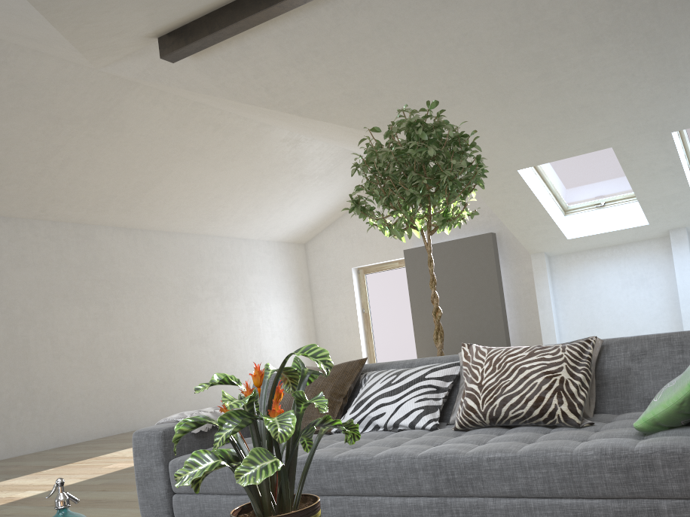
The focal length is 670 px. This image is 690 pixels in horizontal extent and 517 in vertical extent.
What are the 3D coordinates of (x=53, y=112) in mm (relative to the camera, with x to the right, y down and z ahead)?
(-2870, -1433, 7008)

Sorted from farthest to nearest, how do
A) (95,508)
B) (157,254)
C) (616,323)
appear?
(157,254)
(616,323)
(95,508)

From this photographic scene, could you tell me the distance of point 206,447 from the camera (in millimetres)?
3058

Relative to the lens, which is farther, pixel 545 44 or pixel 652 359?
pixel 545 44

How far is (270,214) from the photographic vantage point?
11.1m

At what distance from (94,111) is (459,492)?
633 cm

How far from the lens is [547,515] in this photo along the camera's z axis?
6.32ft

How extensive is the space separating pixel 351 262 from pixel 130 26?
730cm

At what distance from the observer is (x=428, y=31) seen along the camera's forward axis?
18.9 ft

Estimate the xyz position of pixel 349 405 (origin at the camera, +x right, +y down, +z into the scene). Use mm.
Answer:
(23, 711, 3205)

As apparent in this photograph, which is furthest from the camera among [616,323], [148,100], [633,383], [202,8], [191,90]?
[616,323]

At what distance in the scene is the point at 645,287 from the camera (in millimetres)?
8588

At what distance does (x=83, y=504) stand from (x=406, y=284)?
8130mm

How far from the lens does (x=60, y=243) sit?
28.6 feet

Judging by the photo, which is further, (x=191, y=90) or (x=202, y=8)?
(x=191, y=90)

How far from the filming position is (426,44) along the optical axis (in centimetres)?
590

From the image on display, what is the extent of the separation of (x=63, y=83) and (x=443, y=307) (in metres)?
6.41

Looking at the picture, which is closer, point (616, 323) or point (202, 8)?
point (202, 8)

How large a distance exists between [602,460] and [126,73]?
6114mm

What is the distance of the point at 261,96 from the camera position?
6.81 meters

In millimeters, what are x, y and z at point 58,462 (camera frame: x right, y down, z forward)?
(-2798, 2004, 6660)

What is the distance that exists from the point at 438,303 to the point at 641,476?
6.11 ft

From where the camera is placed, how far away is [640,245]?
8.65 m
